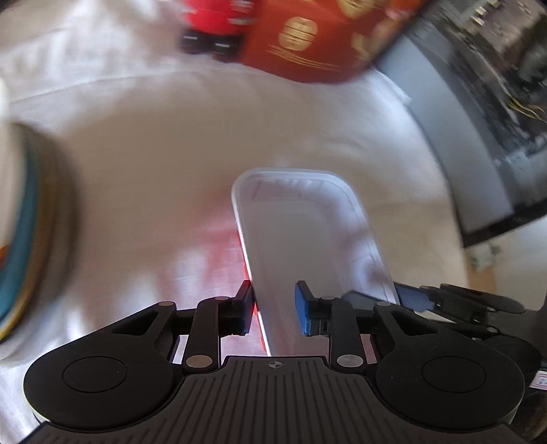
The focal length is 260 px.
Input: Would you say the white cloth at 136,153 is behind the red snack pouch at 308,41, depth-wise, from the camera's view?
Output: No
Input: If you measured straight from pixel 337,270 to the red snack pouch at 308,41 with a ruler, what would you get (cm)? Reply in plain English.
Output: The vector from pixel 337,270 to the red snack pouch at 308,41 has a length of 26.9 centimetres.
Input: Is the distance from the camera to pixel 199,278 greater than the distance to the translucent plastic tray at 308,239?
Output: No
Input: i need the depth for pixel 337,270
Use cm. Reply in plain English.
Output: The range from the camera to pixel 337,270 is 19.5 centimetres.
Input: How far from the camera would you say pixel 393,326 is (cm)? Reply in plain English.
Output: Pixel 393,326 lies at roughly 7.2 centimetres from the camera.
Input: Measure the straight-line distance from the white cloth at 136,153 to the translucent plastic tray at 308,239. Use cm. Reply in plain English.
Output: The distance from the white cloth at 136,153 to the translucent plastic tray at 308,239 is 15.4 centimetres.
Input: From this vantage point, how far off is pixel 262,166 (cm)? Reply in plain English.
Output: Along the camera's viewing axis, pixel 262,166 is 21.8 centimetres out.
